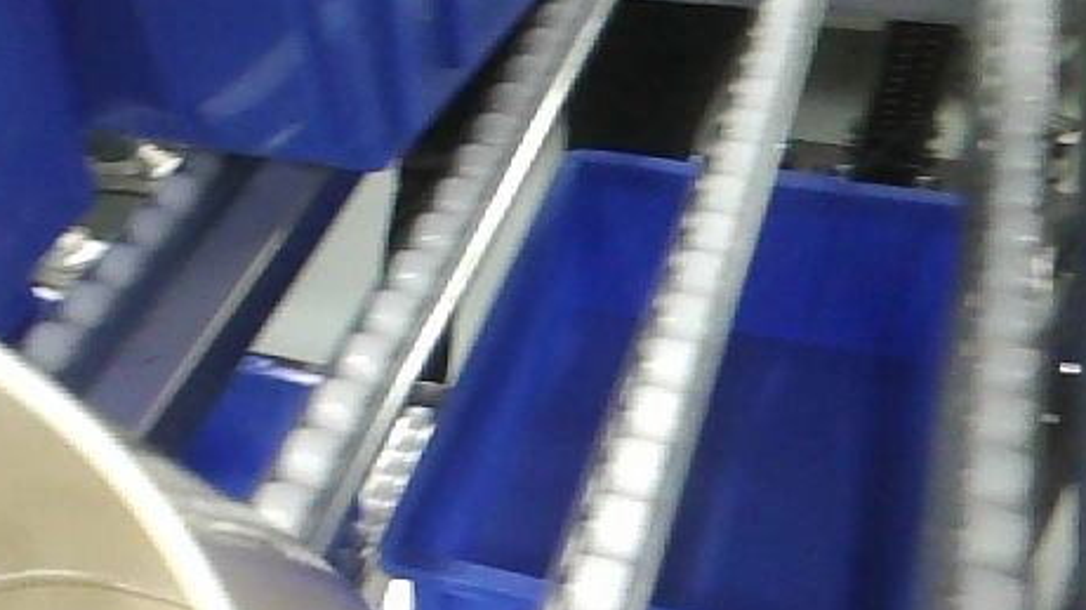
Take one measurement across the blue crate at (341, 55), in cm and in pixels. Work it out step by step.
True size ≈ 23.6 cm
Endpoints: (74, 55), (486, 55)
Apparent size = 486 − 74 = 412 px
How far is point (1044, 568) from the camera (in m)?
0.473
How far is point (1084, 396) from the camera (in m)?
0.546
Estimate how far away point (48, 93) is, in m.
0.627
